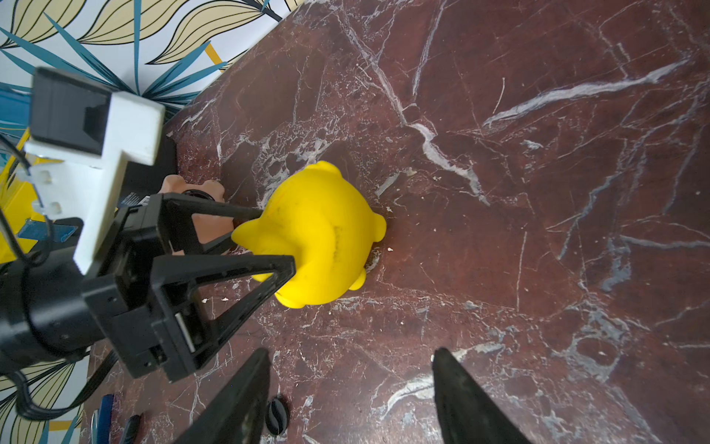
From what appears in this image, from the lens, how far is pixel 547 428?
0.593 ft

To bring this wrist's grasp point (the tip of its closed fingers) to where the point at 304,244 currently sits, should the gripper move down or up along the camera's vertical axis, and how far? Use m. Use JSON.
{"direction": "up", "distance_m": 0.032}

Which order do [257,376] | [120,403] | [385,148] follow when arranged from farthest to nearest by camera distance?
[120,403] > [385,148] > [257,376]

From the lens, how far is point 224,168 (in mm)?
434

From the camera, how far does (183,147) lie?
51.9 cm

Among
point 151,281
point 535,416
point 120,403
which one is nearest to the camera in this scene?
point 151,281

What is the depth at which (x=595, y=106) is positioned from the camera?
0.201 metres

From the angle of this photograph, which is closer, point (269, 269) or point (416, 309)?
point (269, 269)

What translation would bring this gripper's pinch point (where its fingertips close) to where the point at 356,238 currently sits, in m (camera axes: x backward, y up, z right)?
(-0.116, 0.035, 0.006)

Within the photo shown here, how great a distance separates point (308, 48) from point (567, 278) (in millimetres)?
414

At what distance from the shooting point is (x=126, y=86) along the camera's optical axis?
0.526m

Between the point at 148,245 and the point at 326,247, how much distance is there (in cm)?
11.7

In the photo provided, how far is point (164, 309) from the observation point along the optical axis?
0.123 meters

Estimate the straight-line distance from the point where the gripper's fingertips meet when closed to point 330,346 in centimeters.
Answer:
19.9

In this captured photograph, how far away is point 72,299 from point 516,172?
319 mm

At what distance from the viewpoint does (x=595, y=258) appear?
18.5cm

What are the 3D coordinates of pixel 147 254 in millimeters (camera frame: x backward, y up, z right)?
(-160, -22, -129)

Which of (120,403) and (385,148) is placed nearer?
(385,148)

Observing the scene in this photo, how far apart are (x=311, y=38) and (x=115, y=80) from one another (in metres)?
0.439

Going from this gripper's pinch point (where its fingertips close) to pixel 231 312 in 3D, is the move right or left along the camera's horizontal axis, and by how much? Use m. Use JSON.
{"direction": "left", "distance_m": 0.076}

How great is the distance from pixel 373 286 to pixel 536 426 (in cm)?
15.8

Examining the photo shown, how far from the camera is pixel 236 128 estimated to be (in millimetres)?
438

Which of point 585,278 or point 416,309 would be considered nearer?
point 585,278

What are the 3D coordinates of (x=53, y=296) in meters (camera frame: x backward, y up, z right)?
(-0.133, -0.039, -0.157)

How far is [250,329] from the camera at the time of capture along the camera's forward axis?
337 mm

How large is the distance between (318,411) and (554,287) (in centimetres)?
25.1

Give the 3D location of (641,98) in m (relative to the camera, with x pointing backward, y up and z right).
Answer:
(-0.189, 0.084, 0.222)
